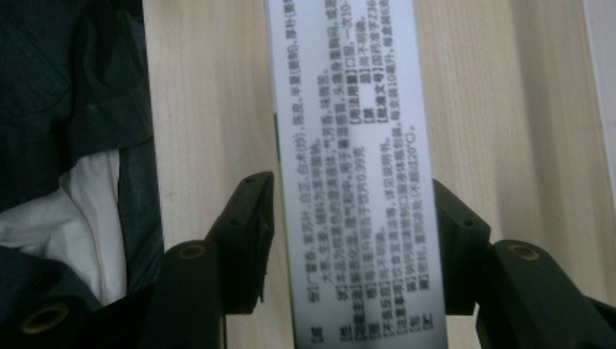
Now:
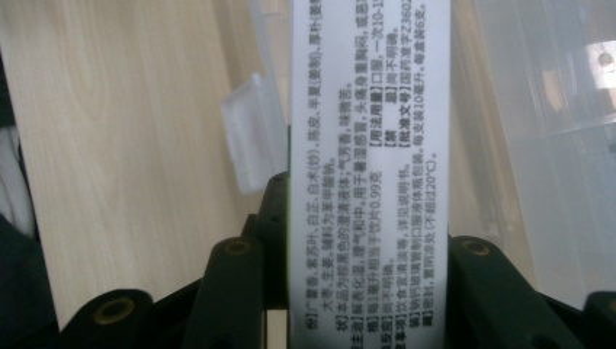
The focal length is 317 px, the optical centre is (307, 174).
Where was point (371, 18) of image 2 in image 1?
moved
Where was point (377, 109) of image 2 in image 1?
moved
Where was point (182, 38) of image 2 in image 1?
[448, 31]
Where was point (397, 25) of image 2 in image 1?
moved
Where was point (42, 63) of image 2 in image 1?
[207, 59]
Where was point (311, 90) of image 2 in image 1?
moved
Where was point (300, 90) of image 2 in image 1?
moved
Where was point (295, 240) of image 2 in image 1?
moved
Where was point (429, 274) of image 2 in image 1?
moved
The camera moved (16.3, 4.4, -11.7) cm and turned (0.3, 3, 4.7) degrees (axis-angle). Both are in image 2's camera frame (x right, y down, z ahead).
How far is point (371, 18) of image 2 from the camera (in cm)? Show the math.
In image 1: it moved, so can't triangulate
Depth: about 6.4 cm
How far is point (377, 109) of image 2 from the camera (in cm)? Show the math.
In image 1: it moved, so can't triangulate
Depth: about 6.5 cm
